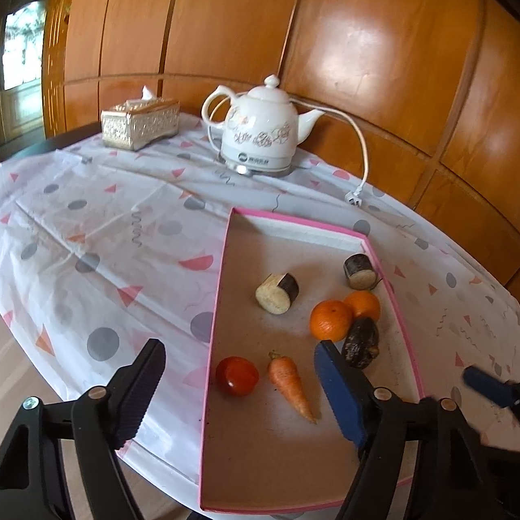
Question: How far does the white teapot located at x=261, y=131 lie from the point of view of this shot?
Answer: 14.8 in.

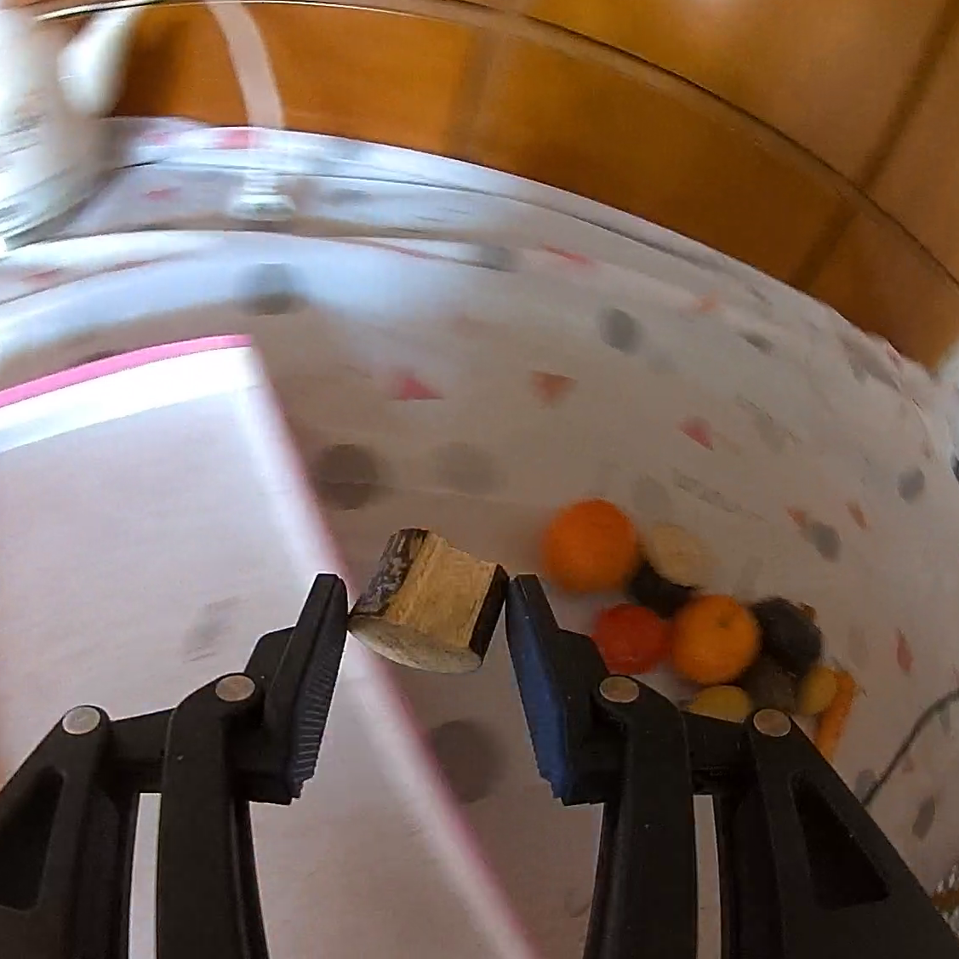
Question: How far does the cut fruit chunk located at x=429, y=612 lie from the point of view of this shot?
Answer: 4.2 in.

